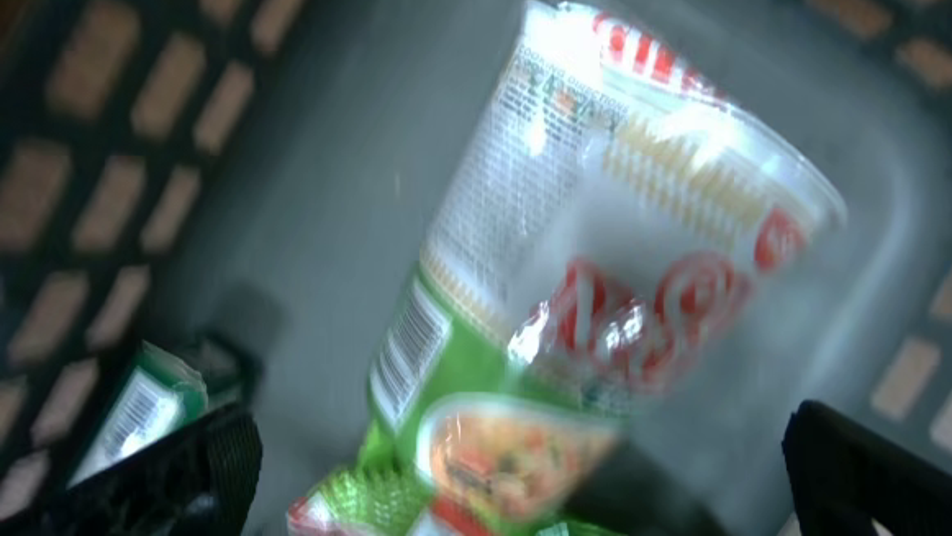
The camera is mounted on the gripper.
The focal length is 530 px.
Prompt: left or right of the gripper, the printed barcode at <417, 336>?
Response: left

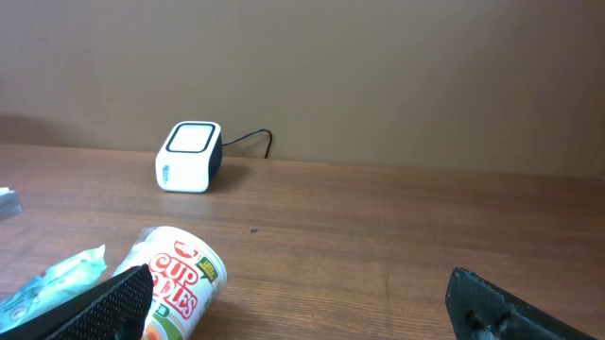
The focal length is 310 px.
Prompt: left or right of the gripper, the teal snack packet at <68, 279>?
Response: left

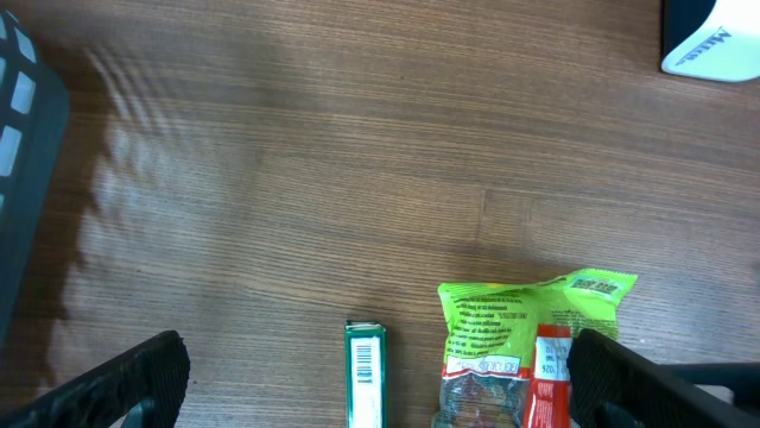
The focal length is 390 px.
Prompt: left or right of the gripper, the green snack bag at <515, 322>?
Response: right

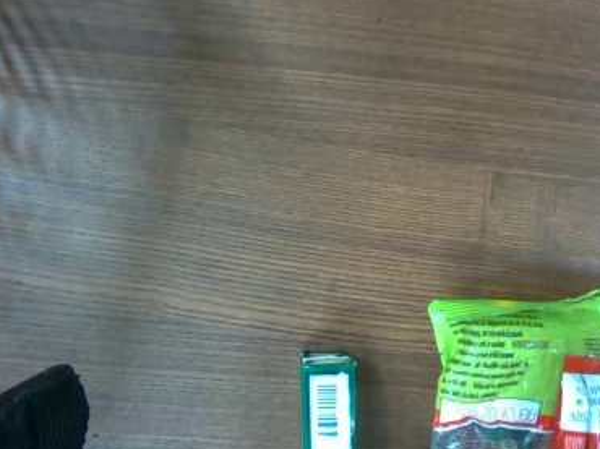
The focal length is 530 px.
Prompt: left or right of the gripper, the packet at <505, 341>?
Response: right

